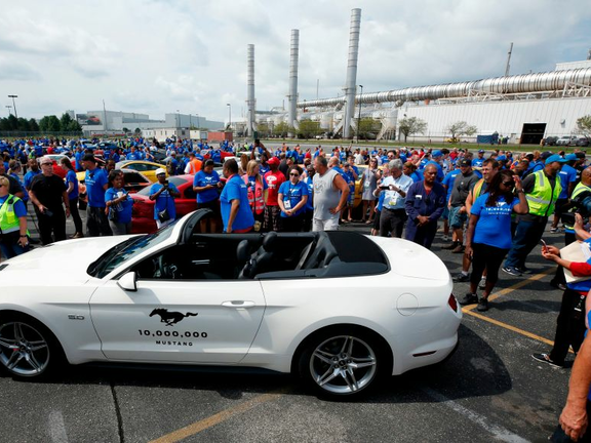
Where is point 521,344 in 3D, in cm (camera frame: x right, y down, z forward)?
(232, 127, 405)

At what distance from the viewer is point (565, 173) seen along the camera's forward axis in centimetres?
886

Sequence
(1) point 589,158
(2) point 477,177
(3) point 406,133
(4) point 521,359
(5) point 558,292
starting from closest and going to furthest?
(4) point 521,359, (5) point 558,292, (2) point 477,177, (1) point 589,158, (3) point 406,133

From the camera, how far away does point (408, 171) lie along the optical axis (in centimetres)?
667

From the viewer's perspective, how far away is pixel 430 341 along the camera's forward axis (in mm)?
2969

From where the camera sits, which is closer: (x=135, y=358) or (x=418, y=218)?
(x=135, y=358)

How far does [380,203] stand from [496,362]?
354 cm

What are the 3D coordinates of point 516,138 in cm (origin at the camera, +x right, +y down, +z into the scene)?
(3490, -1319, 6220)

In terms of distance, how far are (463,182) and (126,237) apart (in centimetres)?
604

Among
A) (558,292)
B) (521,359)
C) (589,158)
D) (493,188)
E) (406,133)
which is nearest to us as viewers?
(521,359)

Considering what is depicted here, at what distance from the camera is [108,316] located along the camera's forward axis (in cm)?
276

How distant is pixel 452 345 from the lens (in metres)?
3.08

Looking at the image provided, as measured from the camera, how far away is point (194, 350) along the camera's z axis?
2.86 meters

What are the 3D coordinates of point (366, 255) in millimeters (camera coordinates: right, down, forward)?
(603, 298, 3231)

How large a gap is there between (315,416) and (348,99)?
72392 millimetres

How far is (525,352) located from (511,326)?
0.56 meters

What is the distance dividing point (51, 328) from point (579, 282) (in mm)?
4390

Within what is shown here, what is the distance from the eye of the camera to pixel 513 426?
9.44ft

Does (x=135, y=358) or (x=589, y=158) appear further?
(x=589, y=158)

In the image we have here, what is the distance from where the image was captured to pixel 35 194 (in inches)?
220

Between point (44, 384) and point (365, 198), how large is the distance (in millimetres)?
7799

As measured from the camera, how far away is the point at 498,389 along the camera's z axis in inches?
130

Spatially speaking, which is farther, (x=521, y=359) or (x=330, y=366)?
(x=521, y=359)
